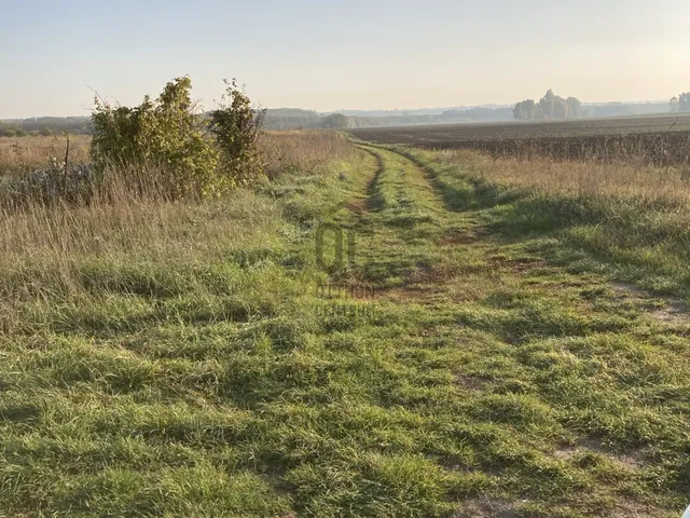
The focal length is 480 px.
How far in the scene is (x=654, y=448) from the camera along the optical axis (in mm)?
3133

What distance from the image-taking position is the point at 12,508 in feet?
9.12

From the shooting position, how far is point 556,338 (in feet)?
15.9

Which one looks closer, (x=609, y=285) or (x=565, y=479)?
(x=565, y=479)

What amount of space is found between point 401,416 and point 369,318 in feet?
6.29

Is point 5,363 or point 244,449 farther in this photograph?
point 5,363

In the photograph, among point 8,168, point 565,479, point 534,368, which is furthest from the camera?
point 8,168

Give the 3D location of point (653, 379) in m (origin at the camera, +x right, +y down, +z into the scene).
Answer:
(2.56, 1.00, 3.94)

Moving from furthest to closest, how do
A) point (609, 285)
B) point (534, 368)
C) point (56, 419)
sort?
point (609, 285) → point (534, 368) → point (56, 419)

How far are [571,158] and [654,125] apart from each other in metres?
65.1

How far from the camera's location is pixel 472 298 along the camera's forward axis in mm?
6074

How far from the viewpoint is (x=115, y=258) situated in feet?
21.1

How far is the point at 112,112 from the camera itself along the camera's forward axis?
9.81 meters

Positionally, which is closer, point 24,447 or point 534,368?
point 24,447

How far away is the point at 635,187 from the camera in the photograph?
33.8 ft

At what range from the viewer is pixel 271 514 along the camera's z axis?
2715mm

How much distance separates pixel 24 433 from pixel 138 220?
5.05m

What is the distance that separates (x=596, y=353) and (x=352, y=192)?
38.0 ft

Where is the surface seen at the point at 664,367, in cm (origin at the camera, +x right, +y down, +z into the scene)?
(274, 93, 408)

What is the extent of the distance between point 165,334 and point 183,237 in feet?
9.94

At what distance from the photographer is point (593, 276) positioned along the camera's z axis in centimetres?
672

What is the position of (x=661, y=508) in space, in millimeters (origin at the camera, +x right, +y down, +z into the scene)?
(1773, 1399, 2668)

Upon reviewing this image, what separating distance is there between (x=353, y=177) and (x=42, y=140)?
55.9 ft
